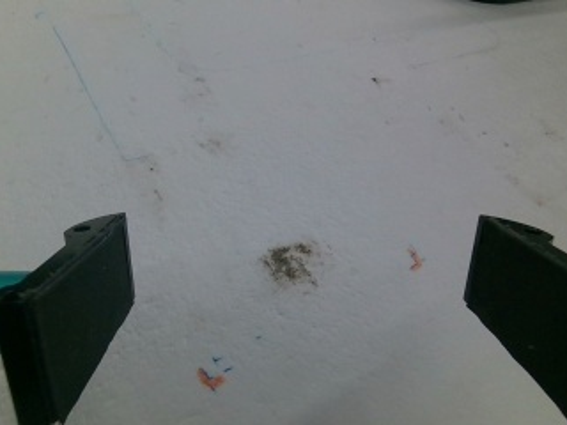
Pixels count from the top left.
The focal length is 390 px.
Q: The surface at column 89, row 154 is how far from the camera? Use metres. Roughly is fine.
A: 0.17 metres.
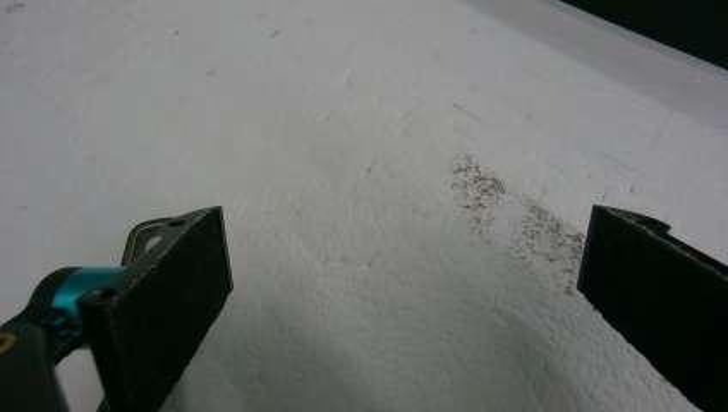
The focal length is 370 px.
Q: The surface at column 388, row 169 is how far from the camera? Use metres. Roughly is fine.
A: 0.13 metres.
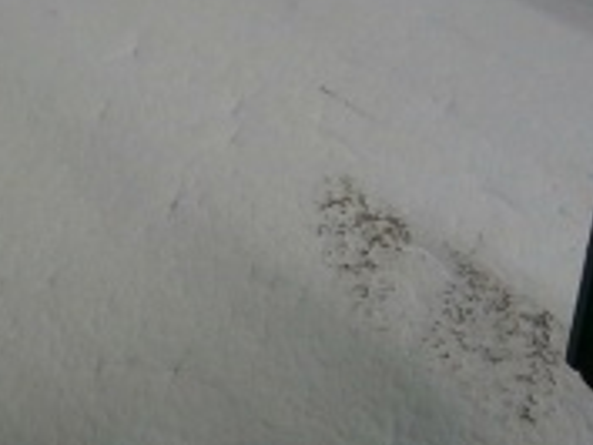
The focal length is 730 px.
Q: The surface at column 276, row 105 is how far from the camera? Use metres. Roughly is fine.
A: 0.16 metres.
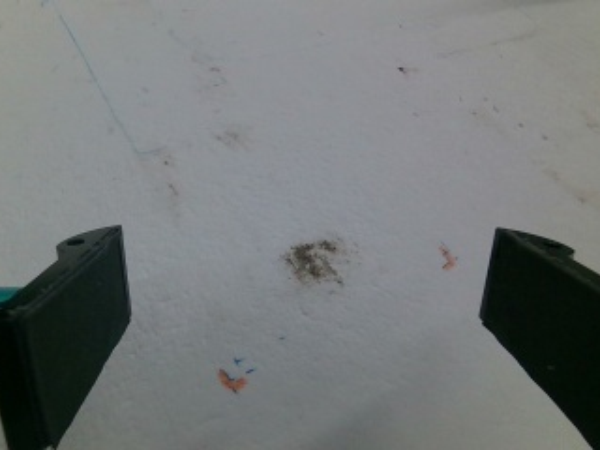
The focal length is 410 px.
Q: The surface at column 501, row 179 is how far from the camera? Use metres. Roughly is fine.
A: 0.21 metres.
